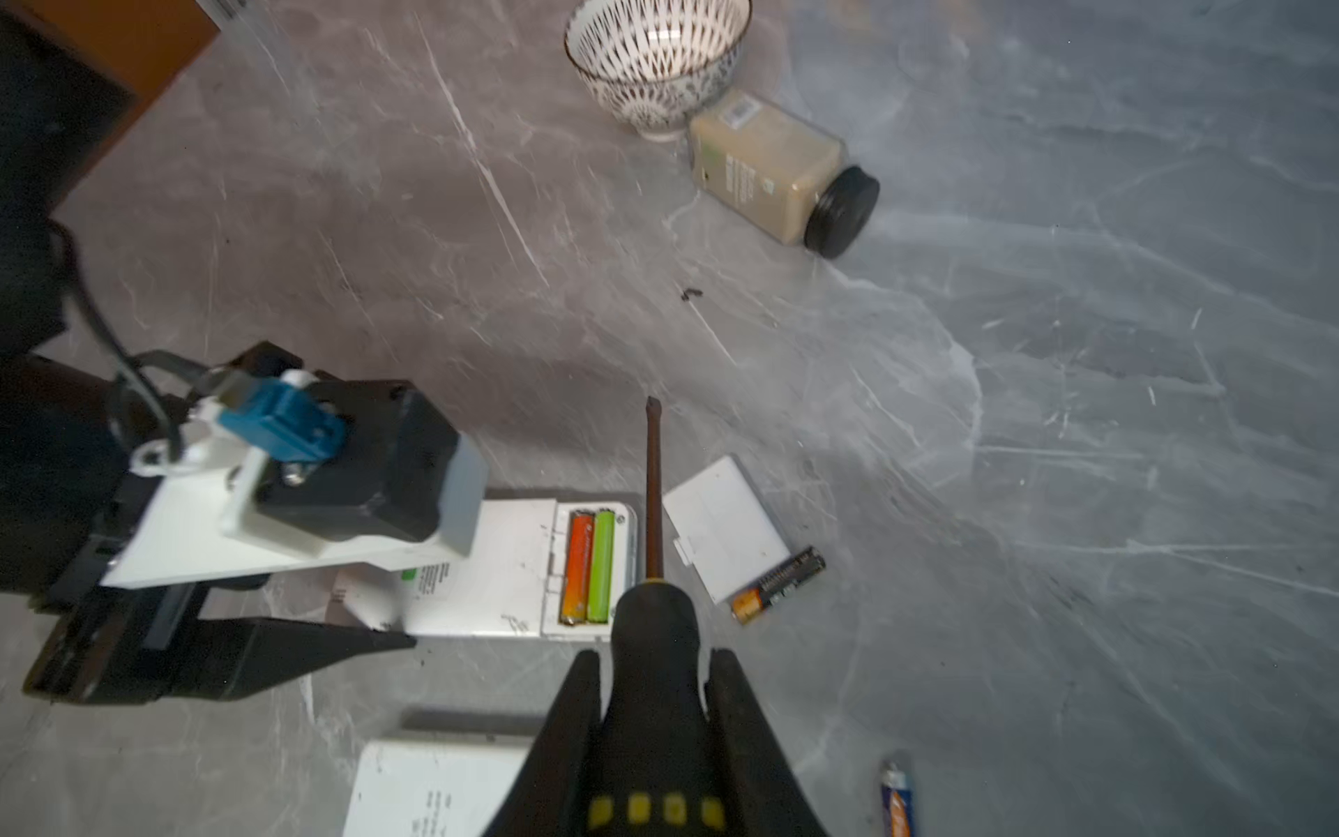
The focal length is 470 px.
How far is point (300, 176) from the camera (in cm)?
37.9
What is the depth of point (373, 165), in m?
0.37
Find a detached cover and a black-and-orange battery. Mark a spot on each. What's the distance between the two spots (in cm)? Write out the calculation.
Detached cover: at (724, 527), depth ≈ 21.0 cm
Black-and-orange battery: at (780, 582), depth ≈ 19.3 cm
Difference across the image ≈ 2.6 cm
Depth difference = 21.0 - 19.3 = 1.7 cm
Distance = √(difference across the image² + depth difference²) = √(2.6² + 1.7²) = 3.1 cm
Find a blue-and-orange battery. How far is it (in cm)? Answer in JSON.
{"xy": [897, 800], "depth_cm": 16.1}
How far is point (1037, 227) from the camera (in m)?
0.25
